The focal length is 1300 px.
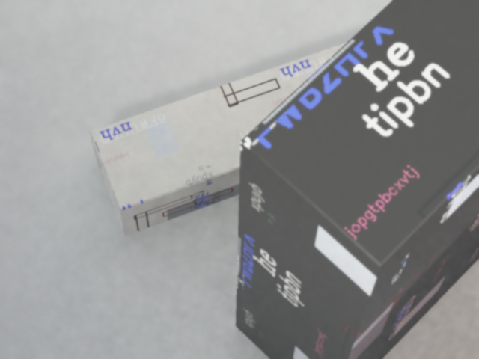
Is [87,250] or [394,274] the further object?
[87,250]

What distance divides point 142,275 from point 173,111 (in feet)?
0.280

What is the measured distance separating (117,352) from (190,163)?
3.98 inches

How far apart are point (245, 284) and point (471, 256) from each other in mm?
122

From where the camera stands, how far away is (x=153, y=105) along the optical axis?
697 mm

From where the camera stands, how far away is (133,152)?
64.6cm

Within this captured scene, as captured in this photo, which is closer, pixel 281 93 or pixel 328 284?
pixel 328 284

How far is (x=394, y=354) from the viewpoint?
64.7cm

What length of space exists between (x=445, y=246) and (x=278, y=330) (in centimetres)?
10.5

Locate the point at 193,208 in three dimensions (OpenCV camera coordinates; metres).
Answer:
(-0.024, 0.015, 0.670)

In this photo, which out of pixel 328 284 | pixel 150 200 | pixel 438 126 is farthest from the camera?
pixel 150 200

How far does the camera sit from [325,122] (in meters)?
0.441

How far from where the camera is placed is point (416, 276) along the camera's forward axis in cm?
51.5

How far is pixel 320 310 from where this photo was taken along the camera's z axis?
0.512 meters

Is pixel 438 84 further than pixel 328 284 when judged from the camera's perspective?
No

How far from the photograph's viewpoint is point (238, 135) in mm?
650

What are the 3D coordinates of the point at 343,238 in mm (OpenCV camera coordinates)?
(35, 19, 430)

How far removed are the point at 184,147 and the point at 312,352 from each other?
0.440ft

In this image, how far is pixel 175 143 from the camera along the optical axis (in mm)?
648

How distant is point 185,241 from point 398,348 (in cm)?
12.2

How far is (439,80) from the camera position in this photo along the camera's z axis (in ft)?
1.469

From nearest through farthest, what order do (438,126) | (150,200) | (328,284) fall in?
(438,126) → (328,284) → (150,200)

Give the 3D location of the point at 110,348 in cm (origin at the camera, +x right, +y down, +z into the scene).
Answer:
(-6.4, 8.5, 64.6)
